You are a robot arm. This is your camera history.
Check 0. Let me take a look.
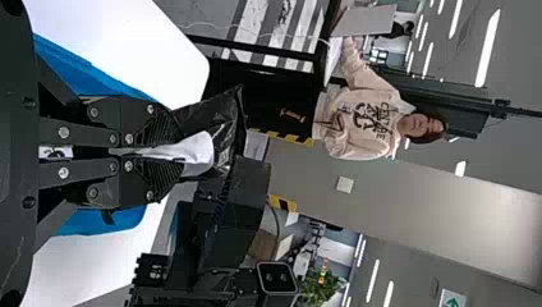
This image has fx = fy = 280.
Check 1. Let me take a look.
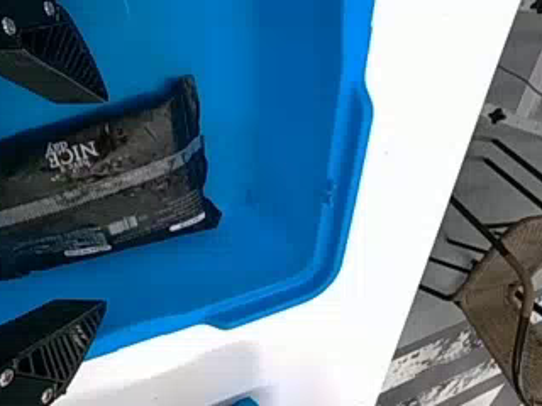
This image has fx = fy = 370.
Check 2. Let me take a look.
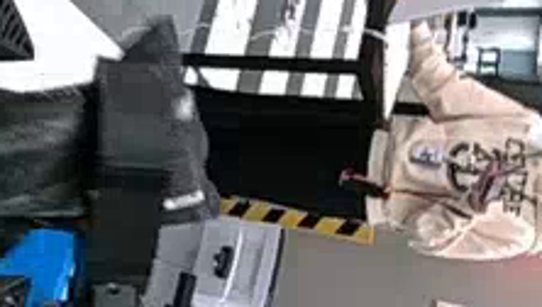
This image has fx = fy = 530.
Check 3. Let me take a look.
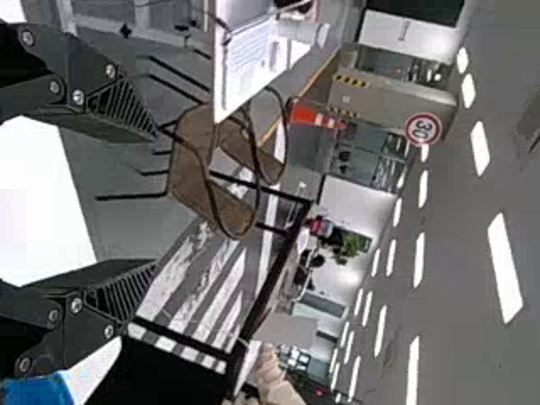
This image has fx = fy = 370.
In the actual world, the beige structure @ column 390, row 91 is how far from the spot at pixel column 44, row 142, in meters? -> 8.11 m
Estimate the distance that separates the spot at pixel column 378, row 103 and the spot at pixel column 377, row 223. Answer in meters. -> 4.27 m
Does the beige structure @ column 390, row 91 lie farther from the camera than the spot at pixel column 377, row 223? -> nope
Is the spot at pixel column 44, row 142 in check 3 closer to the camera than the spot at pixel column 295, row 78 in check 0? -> yep
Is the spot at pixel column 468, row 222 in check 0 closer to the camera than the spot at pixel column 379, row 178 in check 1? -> nope
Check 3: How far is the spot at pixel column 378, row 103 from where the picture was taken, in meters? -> 7.89 m
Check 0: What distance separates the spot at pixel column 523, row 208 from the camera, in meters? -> 2.01 m
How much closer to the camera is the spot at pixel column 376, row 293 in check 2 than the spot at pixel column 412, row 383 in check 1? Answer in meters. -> 0.49 m
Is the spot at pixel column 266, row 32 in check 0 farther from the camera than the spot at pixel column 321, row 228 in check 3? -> yep
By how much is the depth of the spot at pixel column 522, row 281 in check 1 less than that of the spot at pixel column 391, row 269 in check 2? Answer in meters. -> 1.25 m
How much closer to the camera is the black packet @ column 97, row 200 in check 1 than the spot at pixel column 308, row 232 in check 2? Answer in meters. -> 2.36 m
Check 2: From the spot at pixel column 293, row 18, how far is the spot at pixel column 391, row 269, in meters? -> 1.75 m
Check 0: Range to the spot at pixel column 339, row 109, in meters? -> 1.57 m
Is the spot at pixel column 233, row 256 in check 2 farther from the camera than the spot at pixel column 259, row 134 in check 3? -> nope
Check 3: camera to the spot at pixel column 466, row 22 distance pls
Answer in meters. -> 8.09 m
